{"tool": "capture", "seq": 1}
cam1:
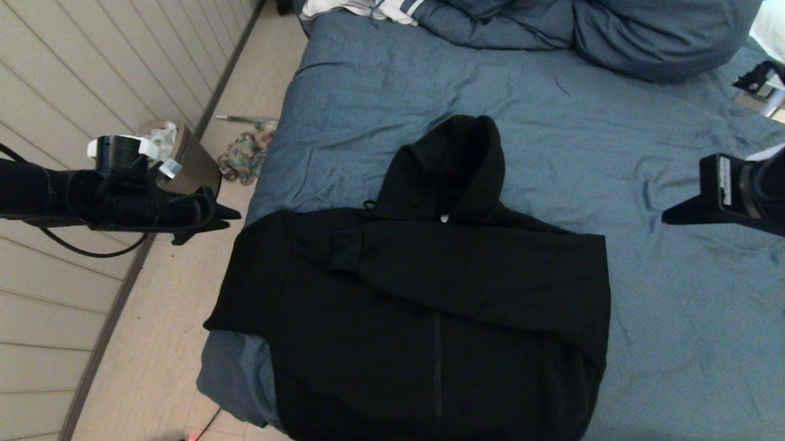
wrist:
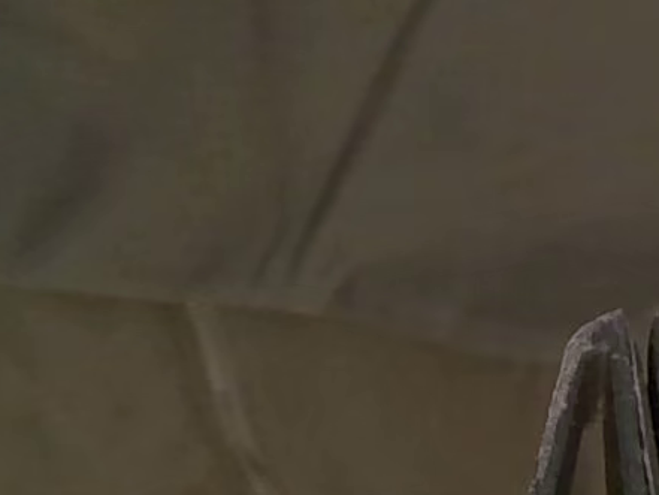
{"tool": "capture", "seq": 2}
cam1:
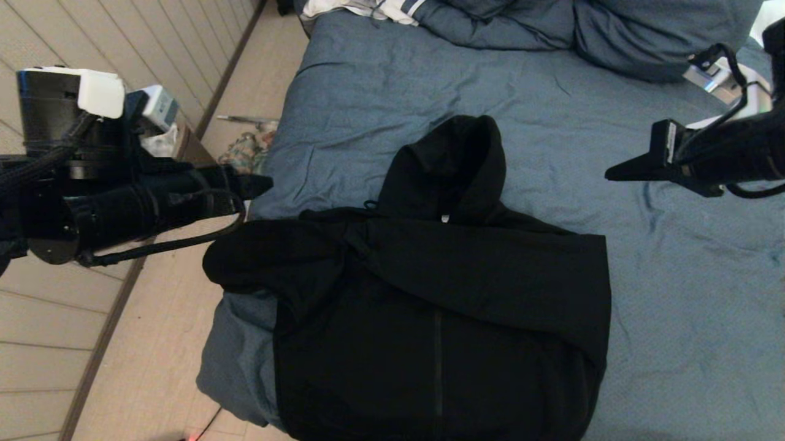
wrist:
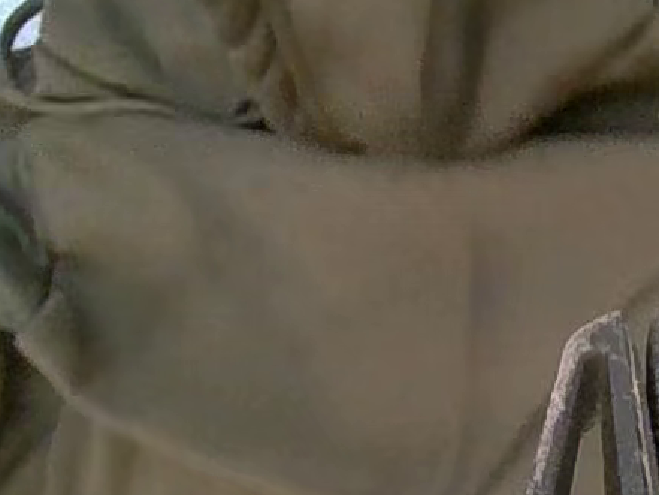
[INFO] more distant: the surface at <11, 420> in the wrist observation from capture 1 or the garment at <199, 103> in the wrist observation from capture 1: the surface at <11, 420> in the wrist observation from capture 1
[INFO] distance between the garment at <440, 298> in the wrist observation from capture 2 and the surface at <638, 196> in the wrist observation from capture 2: 9.7 cm
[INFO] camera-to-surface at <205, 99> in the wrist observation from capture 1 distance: 40.3 cm
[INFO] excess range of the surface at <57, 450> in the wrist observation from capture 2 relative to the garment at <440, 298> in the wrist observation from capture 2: 13.8 cm
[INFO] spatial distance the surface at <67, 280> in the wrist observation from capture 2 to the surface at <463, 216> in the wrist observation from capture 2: 20.3 cm
